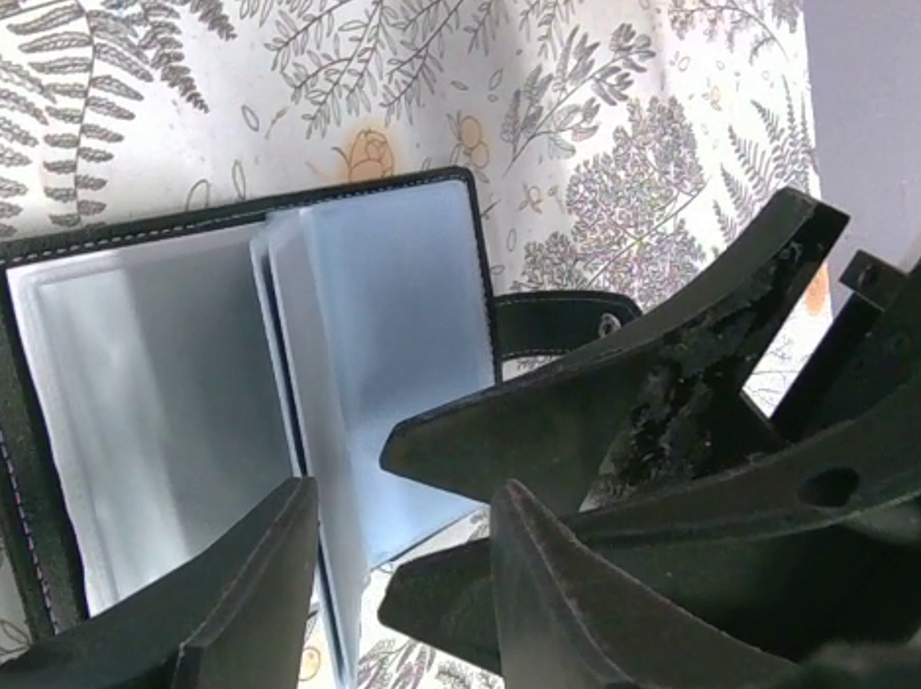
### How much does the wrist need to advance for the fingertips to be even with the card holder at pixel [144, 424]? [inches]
That'd be 1.1 in.

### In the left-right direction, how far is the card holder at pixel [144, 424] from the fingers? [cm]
Close to 5.6 cm to the left.

